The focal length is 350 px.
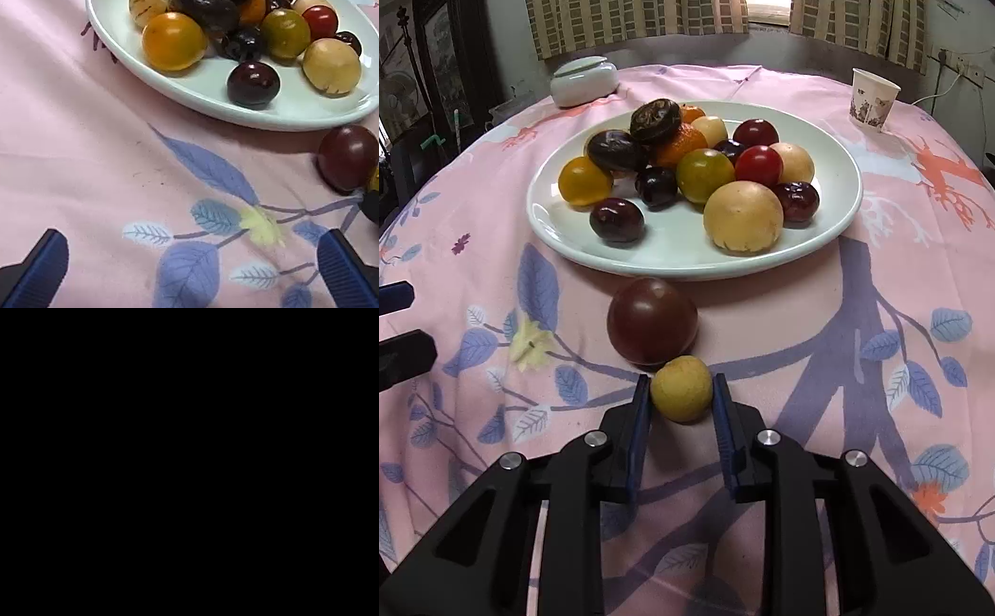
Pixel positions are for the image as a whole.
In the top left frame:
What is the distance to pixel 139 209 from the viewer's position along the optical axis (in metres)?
0.172

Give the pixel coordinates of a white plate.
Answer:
[102,6]

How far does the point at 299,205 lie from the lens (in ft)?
0.624

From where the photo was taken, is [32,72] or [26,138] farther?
[32,72]

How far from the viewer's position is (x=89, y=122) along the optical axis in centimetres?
19.8

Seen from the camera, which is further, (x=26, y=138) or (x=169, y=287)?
(x=26, y=138)

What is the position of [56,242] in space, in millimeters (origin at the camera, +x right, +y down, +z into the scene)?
(-46, 31, 110)

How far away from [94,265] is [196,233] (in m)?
0.053

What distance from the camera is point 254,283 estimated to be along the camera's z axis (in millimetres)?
158

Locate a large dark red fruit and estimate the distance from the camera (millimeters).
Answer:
(349, 157), 181 millimeters

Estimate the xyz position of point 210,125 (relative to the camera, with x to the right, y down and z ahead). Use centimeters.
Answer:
(1.3, -1.7, 21.0)

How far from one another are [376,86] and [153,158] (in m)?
0.177

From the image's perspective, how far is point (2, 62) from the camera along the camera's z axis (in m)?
0.213

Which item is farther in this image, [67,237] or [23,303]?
[67,237]

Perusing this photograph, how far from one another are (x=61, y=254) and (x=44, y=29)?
19.3 cm

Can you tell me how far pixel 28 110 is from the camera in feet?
0.641

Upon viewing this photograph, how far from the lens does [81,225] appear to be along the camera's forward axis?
0.161 m

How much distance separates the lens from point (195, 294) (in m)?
0.151

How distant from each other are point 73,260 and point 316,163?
15.4 cm
